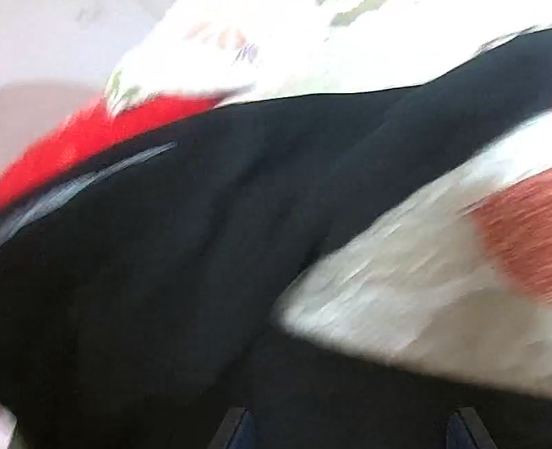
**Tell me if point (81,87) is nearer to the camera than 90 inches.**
Yep

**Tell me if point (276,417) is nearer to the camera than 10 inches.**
Yep

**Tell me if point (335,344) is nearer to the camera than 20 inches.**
Yep

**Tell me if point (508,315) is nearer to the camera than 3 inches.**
Nope

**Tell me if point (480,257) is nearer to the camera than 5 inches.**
Nope

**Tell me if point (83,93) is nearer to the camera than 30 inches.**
Nope

